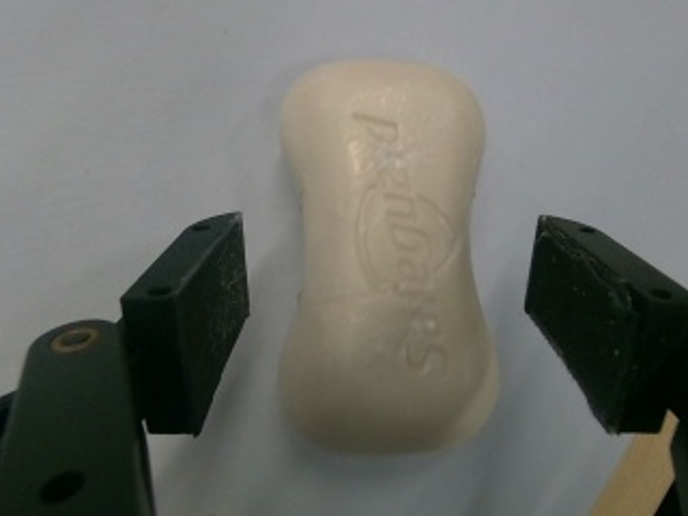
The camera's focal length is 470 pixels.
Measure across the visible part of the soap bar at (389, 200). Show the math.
Actual size ≈ 9.0 cm
Opposite edges: (389, 61), (389, 452)
Apparent size = 452 − 61 = 391 px
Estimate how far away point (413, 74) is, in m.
0.11
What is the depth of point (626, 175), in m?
0.15
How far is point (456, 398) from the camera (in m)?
0.10
